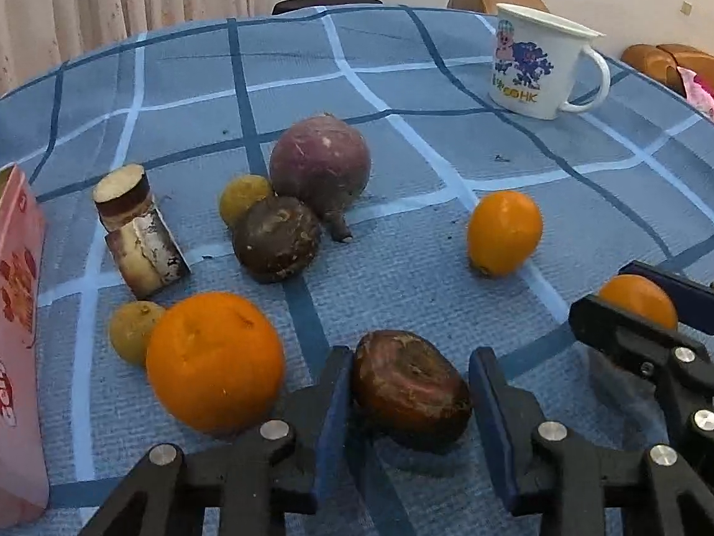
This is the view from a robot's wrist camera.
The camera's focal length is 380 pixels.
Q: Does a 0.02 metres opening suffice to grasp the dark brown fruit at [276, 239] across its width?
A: No.
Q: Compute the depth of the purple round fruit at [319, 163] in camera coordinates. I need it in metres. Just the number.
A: 0.16
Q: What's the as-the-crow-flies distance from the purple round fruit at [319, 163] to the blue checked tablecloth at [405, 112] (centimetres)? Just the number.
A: 15
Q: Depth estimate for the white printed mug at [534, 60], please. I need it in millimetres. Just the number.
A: 282
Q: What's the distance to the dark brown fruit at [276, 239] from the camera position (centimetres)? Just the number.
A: 15
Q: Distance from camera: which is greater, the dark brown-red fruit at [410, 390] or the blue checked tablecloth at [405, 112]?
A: blue checked tablecloth
